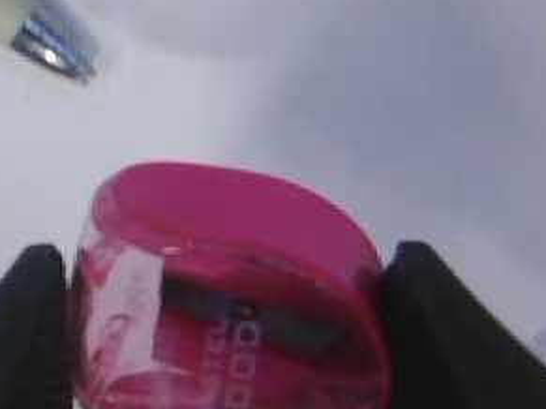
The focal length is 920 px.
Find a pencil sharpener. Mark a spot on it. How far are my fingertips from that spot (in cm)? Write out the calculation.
Where the fingertips would meet: at (220, 268), depth ≈ 12.1 cm
Pencil sharpener: at (231, 353), depth ≈ 10.6 cm
Forward = object depth - fingertip depth = 10.6 - 12.1 = -1.5 cm
Right of the fingertips ≈ 0.1 cm
Down from the fingertips ≈ 0.7 cm
Total distance = √(forward² + right² + down²) = √((-1.5)² + 0.1² + 0.7²) = 1.7 cm
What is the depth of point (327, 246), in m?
0.106
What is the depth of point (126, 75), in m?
0.181
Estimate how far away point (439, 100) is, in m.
0.178
